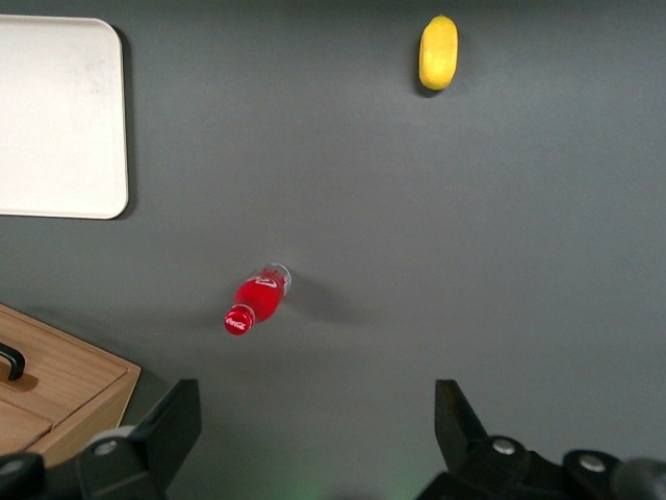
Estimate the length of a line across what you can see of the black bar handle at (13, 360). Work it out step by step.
Real span ≈ 4.2 cm
Opposite edges: (8, 345), (19, 377)
Apparent span = √((19 - 8)² + (377 - 345)²) = 34 px
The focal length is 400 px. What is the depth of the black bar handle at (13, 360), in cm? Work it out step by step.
Distance = focal length × real span / apparent span = 400 × 4.2 / 34 = 49.4 cm
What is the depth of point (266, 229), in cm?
58.7
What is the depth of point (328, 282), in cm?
59.6
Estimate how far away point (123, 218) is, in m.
0.590
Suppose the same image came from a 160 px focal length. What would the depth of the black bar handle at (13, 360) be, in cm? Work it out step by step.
Distance = focal length × real span / apparent span = 160 × 4.2 / 34 = 19.8 cm
